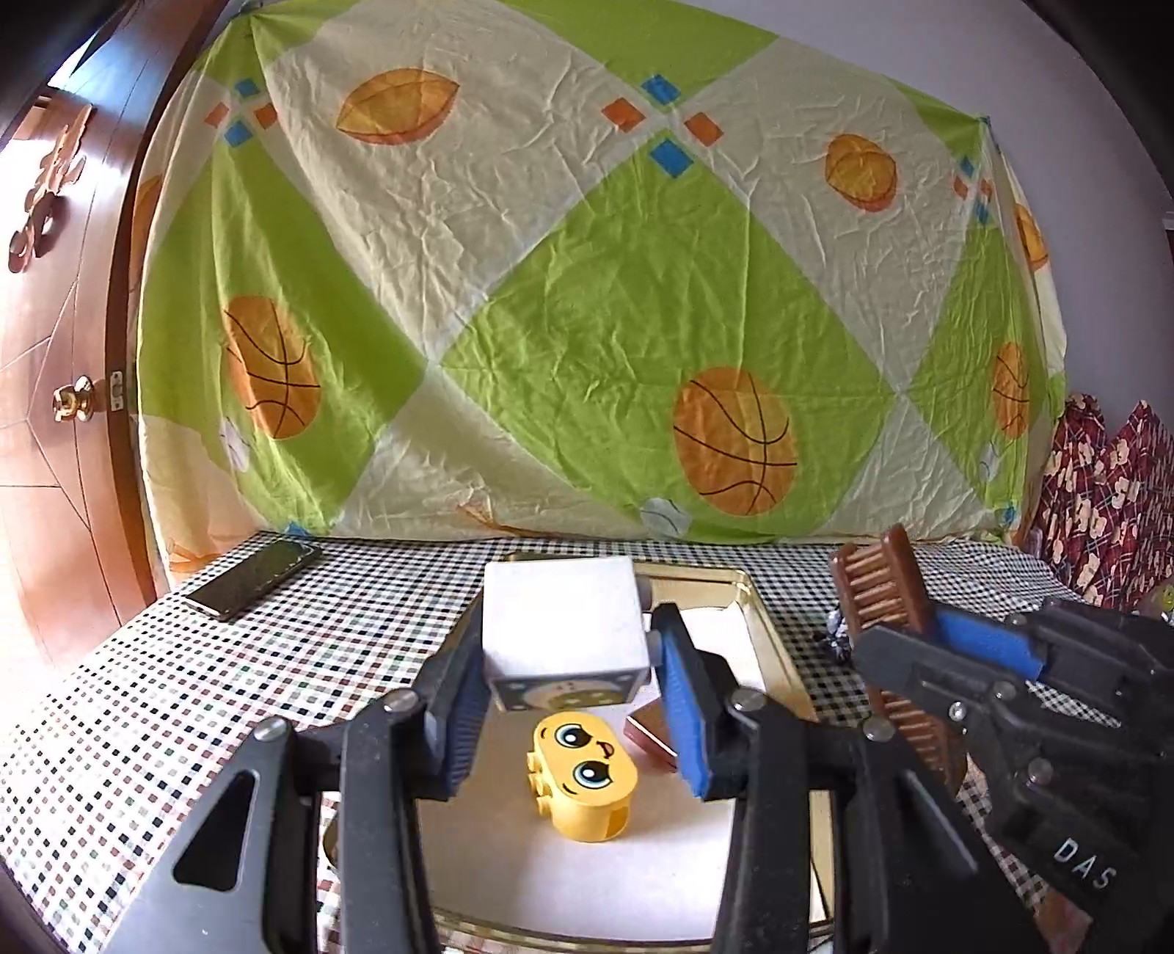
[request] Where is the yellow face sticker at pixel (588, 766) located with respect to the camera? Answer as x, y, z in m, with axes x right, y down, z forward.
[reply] (0.006, 0.114, 0.170)
